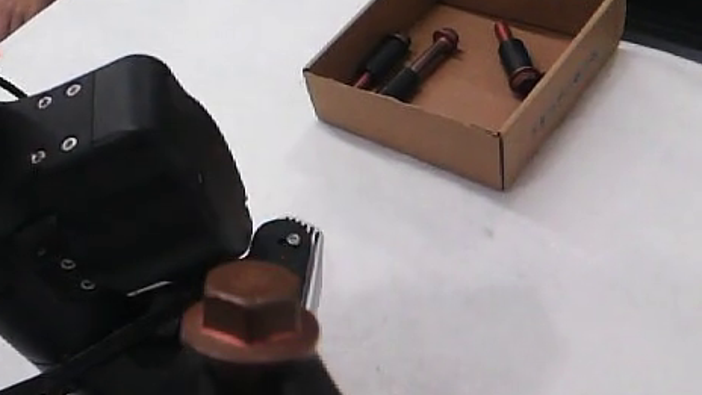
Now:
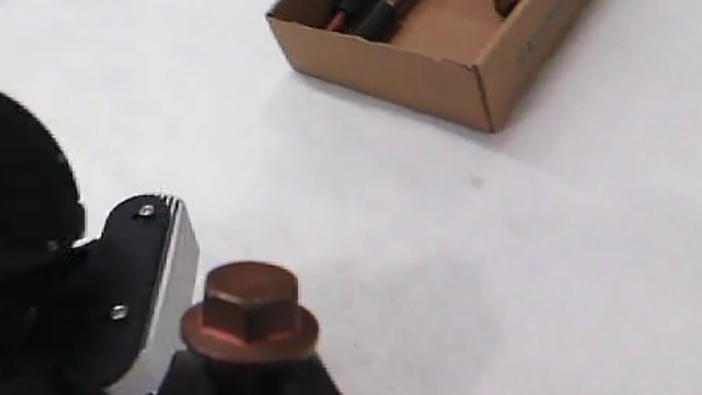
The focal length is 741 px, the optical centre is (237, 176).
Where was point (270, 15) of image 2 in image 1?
[307, 71]
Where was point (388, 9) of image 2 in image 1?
[410, 74]
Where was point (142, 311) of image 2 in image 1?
hidden
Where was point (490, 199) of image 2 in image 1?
[502, 249]
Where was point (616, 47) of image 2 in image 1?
[611, 128]
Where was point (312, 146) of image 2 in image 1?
[338, 189]
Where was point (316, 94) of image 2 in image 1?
[342, 143]
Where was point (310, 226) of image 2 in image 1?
[337, 261]
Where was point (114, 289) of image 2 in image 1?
hidden
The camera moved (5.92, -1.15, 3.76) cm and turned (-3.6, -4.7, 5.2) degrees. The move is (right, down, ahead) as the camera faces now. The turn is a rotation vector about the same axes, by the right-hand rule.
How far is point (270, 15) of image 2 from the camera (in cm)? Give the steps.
Match in image 1: (307, 71)
Lens distortion: small
Corrected for the turn = (307, 71) rotated by (3.6, 4.7, -5.2) degrees = (358, 13)
Parallax in x = 358 - 270 = 88 px
Pixels from centre = 358 - 237 = 121 px
Depth = (focal length * move right - pixels from centre * move ahead) / parallax = (741 * 5.92 - 121 * 3.76) / 88 = (4386.72 - 454.96) / 88 = 3931.76 / 88 = 44.7 cm
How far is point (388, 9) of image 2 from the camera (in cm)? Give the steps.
Match in image 1: (410, 74)
Lens distortion: small
Corrected for the turn = (410, 74) rotated by (3.6, 4.7, -5.2) degrees = (465, 5)
Parallax in x = 465 - 388 = 77 px
Pixels from centre = 465 - 237 = 228 px
Depth = (focal length * move right - pixels from centre * move ahead) / parallax = (741 * 5.92 - 228 * 3.76) / 77 = (4386.72 - 857.28) / 77 = 3529.44 / 77 = 45.8 cm
